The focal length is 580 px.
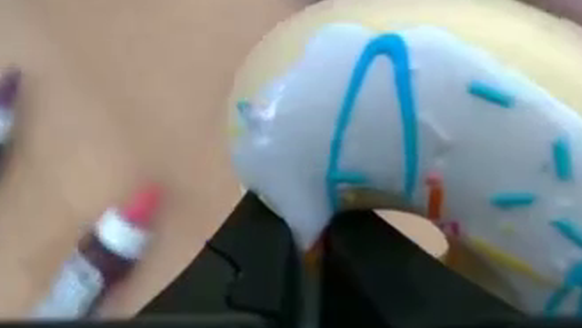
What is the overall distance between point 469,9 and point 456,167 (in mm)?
23

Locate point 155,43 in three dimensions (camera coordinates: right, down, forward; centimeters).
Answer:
(-8.1, -7.2, 33.2)

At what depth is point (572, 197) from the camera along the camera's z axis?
8.3 centimetres

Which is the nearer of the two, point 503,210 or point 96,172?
point 503,210

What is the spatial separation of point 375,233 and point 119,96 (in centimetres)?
28.1

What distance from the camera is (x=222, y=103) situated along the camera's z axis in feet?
1.106

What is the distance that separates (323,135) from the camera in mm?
84

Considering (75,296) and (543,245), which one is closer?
(543,245)

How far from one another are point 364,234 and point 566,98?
0.108ft

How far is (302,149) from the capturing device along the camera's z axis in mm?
85

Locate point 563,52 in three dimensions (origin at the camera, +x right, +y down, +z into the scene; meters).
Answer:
(0.038, -0.016, 0.082)

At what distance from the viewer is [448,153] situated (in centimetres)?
8.3

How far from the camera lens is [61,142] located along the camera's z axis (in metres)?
0.335

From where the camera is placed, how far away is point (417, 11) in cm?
8.3

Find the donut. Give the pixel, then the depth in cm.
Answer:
[481, 185], 8.4 cm

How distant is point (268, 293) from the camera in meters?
0.064

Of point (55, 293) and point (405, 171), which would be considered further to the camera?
point (55, 293)
